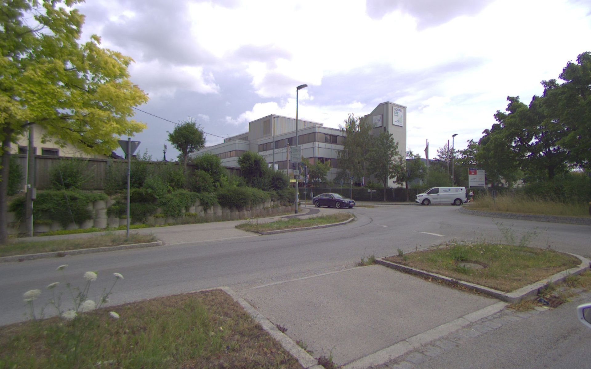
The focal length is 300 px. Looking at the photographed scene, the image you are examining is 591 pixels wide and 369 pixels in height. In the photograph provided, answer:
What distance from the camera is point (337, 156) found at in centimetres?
5250

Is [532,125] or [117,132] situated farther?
[532,125]

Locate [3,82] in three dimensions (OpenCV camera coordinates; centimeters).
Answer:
(-674, -230, 695)

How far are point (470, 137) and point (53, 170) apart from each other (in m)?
48.0

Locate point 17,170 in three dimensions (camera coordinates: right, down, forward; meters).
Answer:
(-11.95, -0.66, 12.90)

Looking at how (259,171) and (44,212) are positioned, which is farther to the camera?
(259,171)

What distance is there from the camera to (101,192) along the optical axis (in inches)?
538

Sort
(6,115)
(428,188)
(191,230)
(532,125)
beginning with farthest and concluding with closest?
(428,188), (532,125), (191,230), (6,115)

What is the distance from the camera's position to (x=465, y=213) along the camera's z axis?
17.3 meters

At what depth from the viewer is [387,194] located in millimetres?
40885

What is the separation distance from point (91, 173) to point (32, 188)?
12.2 feet

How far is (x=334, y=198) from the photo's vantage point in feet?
91.7

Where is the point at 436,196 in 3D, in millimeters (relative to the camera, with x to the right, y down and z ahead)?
(14860, 1004, 32378)

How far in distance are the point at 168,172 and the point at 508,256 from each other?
15668 millimetres

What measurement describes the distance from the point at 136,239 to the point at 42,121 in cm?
375

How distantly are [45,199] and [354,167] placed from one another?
46530 mm

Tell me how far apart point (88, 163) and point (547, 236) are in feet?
62.9

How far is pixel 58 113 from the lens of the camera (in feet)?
27.0

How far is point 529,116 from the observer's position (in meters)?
20.4

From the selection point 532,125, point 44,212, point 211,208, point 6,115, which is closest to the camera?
point 6,115

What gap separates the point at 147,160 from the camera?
16.7 metres

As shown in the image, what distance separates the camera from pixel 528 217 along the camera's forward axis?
1422cm

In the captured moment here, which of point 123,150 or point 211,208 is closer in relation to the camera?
point 123,150
